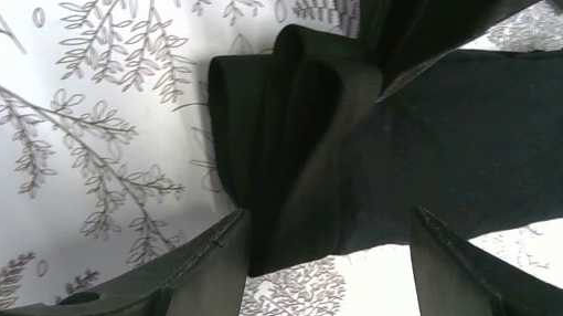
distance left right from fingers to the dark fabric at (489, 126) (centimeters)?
right by 8.1
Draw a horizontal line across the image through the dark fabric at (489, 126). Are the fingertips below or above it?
below
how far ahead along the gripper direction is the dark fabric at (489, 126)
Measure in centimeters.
7.7
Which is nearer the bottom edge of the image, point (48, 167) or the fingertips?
the fingertips
